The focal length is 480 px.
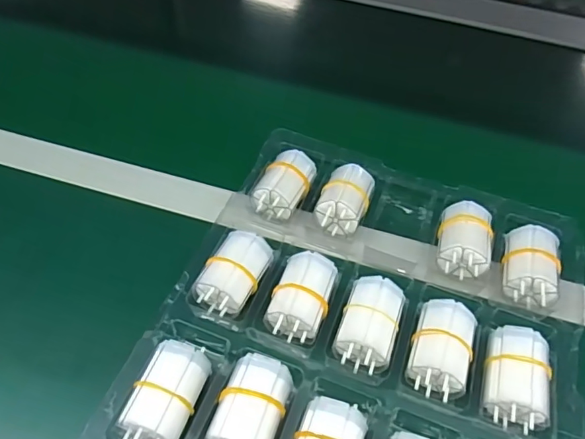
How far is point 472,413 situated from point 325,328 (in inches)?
4.25

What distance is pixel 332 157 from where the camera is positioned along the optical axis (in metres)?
0.438

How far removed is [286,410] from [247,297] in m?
0.083

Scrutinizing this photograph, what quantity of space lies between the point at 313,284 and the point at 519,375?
14.6 centimetres

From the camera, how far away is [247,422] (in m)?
0.276

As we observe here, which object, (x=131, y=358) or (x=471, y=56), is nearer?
(x=131, y=358)

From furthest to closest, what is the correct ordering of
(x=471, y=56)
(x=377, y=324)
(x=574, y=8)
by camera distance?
(x=471, y=56) → (x=574, y=8) → (x=377, y=324)

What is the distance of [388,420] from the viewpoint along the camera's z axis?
0.293 metres

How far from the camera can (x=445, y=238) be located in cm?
37.9

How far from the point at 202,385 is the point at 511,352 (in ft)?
0.668

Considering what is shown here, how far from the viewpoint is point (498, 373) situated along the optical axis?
1.022 ft

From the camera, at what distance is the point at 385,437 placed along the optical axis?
0.945 ft

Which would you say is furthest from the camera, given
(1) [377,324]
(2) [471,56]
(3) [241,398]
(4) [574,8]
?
(2) [471,56]

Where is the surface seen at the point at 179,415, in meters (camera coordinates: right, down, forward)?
(-0.068, 0.117, 0.284)

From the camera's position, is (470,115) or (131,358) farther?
(470,115)

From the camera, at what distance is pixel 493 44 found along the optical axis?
1707mm

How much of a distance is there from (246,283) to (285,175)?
0.102 meters

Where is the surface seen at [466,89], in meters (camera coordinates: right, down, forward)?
(0.668, -0.498, 1.839)

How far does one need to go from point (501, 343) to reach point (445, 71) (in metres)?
1.593

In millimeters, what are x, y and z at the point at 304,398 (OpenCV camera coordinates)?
(7, 112, 298)

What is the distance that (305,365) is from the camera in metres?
0.313

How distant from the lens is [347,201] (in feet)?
1.252
